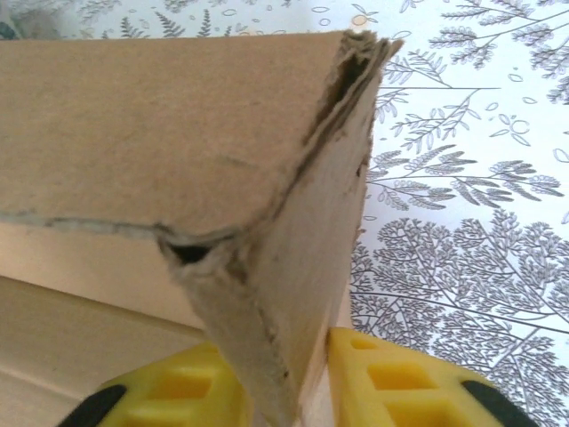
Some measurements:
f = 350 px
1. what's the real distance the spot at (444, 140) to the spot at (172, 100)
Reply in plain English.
6.4 inches
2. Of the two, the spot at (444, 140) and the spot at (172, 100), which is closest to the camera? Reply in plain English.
Looks like the spot at (172, 100).
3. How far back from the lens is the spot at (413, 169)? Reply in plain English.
About 7.4 inches from the camera.
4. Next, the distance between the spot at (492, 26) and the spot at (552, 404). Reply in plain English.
Roughly 7.7 inches in a straight line.
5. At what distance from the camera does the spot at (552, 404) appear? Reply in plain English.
Roughly 5.9 inches from the viewpoint.
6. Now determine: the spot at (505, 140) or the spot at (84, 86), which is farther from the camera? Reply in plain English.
the spot at (505, 140)
